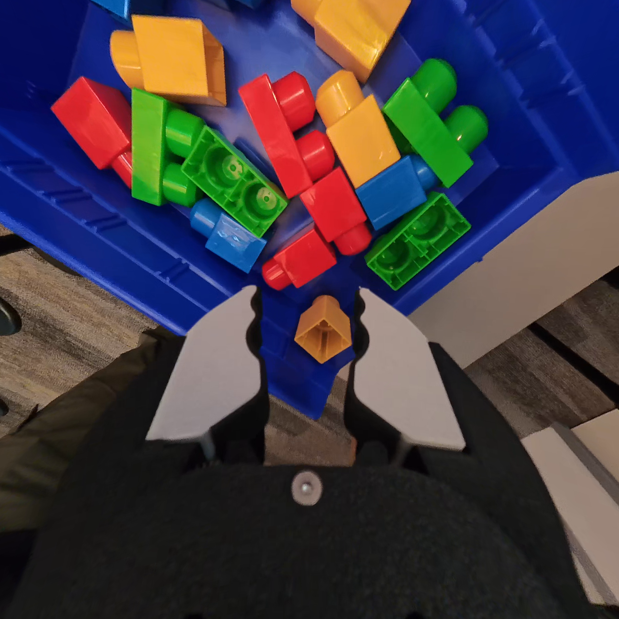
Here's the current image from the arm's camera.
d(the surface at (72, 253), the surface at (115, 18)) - 13.8 centimeters
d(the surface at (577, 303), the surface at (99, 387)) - 162.4 centimeters
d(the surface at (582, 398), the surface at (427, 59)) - 182.0 centimeters
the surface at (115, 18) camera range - 14.8 centimeters
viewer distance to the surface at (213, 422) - 6.4 centimeters
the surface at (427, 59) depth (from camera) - 15.4 centimeters
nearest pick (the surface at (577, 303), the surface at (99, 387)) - the surface at (99, 387)
